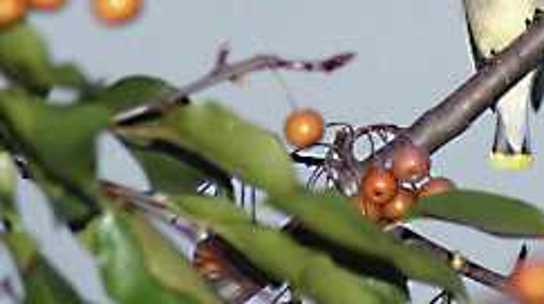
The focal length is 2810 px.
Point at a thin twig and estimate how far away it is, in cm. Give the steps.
Position in the image: (231, 74)
Endpoints: (117, 117), (352, 54)
Size in the image = √((352 - 117)² + (117 - 54)²) = 243 px
True size ≈ 10.3 cm
Distance = focal length × true size / size in the image = 2810 × 10.3 / 243 = 119.1 cm
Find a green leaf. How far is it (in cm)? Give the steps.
Position in the image: (363, 235)
Endpoints: (272, 195), (464, 289)
Size in the image = √((464 - 272)² + (289 - 195)²) = 214 px
True size ≈ 9.1 cm
Distance = focal length × true size / size in the image = 2810 × 9.1 / 214 = 119.5 cm
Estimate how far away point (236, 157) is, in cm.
118.8
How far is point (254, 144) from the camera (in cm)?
118.6
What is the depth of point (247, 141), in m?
1.19
